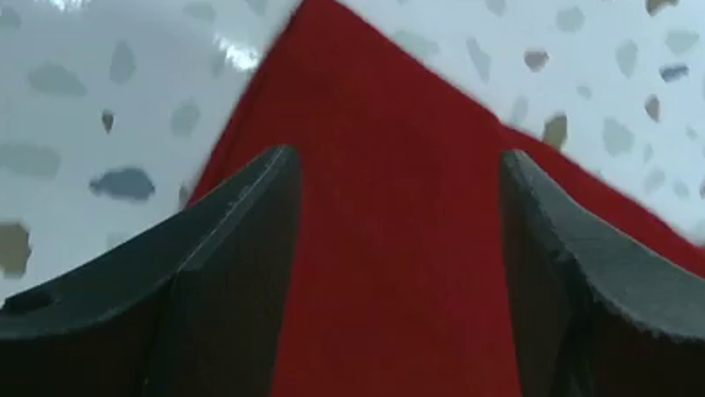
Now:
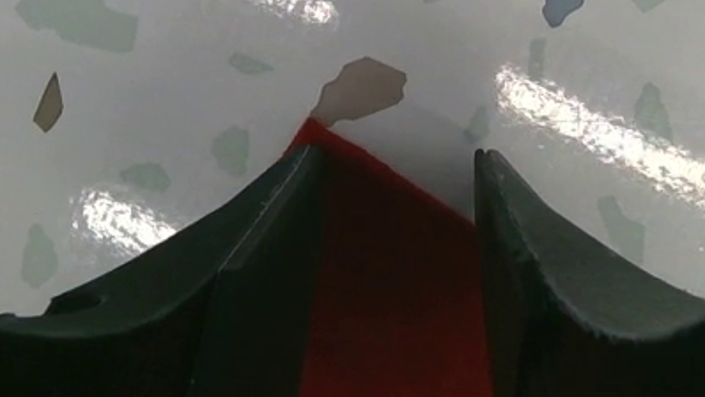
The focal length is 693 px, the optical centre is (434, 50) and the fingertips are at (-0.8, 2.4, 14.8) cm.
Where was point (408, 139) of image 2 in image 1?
out of view
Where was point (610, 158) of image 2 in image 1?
[474, 17]
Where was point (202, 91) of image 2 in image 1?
out of view
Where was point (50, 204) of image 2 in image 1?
[132, 31]
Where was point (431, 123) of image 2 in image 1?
out of view
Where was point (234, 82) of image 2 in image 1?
out of view
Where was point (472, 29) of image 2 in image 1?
out of view
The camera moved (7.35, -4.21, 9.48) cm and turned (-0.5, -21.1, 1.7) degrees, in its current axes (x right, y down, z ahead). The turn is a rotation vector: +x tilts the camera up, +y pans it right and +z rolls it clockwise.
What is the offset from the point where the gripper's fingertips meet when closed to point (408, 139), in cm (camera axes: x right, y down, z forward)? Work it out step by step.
In image 1: out of view, so can't triangulate
Depth by eye ≈ 15.4 cm
Right of the camera = (x − centre x) × depth / focal length = (408 − 434) × 15.4 / 693 = -0.6 cm
Down from the camera = (y − centre y) × depth / focal length = (139 − 50) × 15.4 / 693 = 2.0 cm
From the fingertips = (right, down, depth) − fingertips = (-0.6, 2.0, 15.4) − (-0.8, 2.4, 14.8) = (0.2, -0.4, 0.6) cm
Would the fingertips close on that exact spot? maybe
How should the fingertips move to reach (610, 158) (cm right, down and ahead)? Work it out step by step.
In image 1: (474, 17)
Lens distortion: small
Corrected for the turn = (474, 17) rotated by (0.5, 21.1, -1.7) degrees = (747, 2)
Parallax in y = 2 − 158 = -156 px
Pixels from centre = 2 − 50 = -48 px
Depth = (focal length × move down − pixels from centre × move ahead) / parallax = (693 × (-4.21) − (-48) × 9.48) / (-156) = (-2917.53 − (-455.04)) / (-156) = -2462.49 / (-156) = 15.8 cm
Right of the camera = (x − centre x) × depth / focal length = (610 − 434) × 15.8 / 693 = 4.0 cm
Down from the camera = (y − centre y) × depth / focal length = (158 − 50) × 15.8 / 693 = 2.5 cm
From the fingertips = (right, down, depth) − fingertips = (4.0, 2.5, 15.8) − (-0.8, 2.4, 14.8) = (4.8, 0.1, 1.0) cm
Would the fingertips close on that exact spot? maybe
